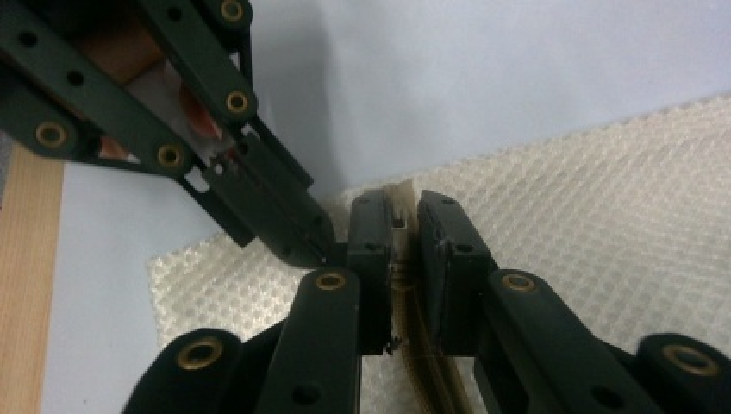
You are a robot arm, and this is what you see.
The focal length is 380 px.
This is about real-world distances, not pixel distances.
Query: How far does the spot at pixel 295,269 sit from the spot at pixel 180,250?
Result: 4.4 cm
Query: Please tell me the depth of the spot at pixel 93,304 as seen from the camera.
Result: 12.8 cm
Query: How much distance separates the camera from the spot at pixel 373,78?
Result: 15.3 cm
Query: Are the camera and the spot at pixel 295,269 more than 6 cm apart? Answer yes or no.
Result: yes
